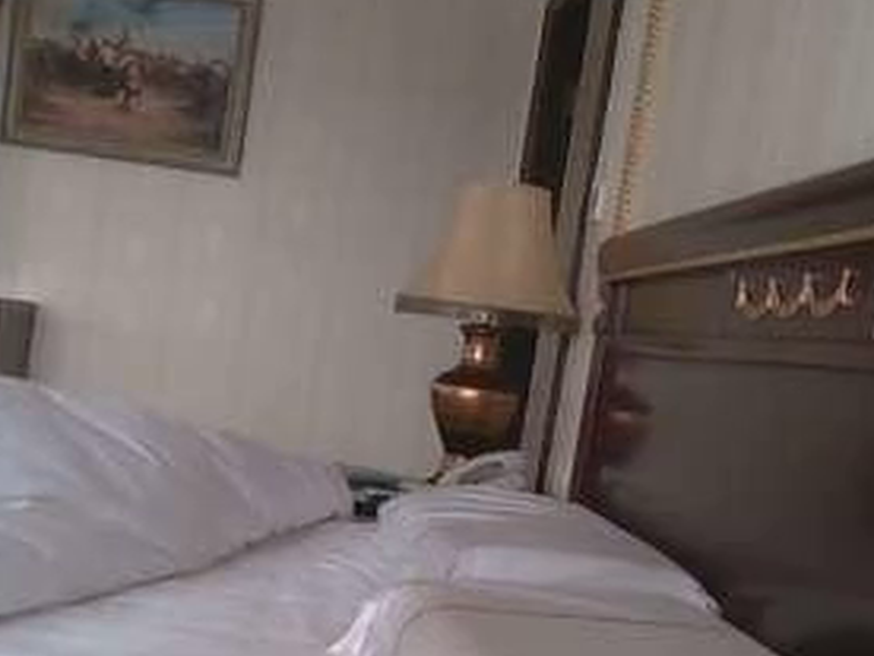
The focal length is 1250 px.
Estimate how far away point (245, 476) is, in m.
1.802
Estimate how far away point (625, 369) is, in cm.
226.9
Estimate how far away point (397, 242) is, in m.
4.170
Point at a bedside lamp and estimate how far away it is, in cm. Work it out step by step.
Location: (492, 277)
Edge pixels: (461, 197), (511, 426)
Apparent span = √((511 − 461)² + (426 − 197)²) = 234 px
Actual span ≈ 54.3 cm
Depth = focal length × actual span / apparent span = 1250 × 54.3 / 234 = 290.1 cm
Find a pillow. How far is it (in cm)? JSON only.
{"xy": [486, 537], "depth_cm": 171.8}
